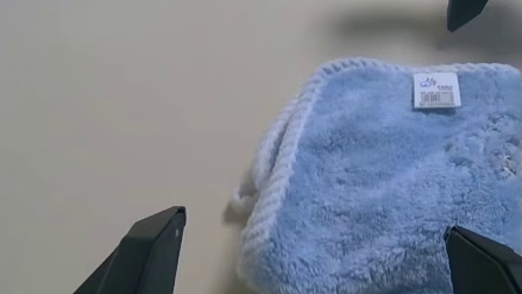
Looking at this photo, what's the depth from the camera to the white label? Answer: 10.8 inches, roughly.
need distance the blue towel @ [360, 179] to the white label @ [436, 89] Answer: 3.1 inches or so.
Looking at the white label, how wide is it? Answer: It's about 1.0 inches across.
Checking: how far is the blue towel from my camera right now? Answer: Around 9.6 inches.
